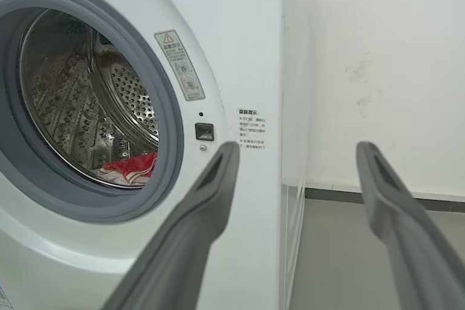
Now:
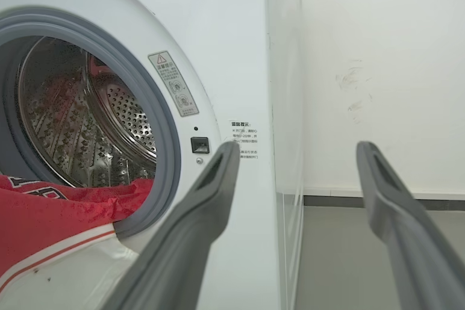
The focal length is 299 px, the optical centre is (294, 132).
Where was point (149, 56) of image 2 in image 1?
[156, 34]
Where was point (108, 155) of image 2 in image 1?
[110, 135]
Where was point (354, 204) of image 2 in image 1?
[355, 200]
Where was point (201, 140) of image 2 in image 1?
[206, 127]
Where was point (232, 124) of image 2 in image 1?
[240, 112]
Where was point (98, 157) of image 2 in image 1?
[100, 137]
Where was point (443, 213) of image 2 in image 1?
[444, 214]
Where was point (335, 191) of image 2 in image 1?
[338, 186]
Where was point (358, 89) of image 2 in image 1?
[367, 83]
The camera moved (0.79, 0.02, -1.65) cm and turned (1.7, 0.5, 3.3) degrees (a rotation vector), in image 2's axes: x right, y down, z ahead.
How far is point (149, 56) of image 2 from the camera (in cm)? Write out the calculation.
Same point in image 1: (156, 34)
Lens distortion: small
Without the rotation = (156, 34) rotated by (-1.7, -0.5, -3.3) degrees = (149, 51)
Parallax in y = 51 - 56 = -5 px, too small to triangulate
Depth: about 35.1 cm
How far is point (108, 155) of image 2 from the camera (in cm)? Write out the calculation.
Same point in image 1: (110, 135)
Lens distortion: small
Without the rotation = (110, 135) rotated by (-1.7, -0.5, -3.3) degrees = (107, 155)
Parallax in x = 107 - 108 = -1 px, too small to triangulate
Depth: about 76.3 cm
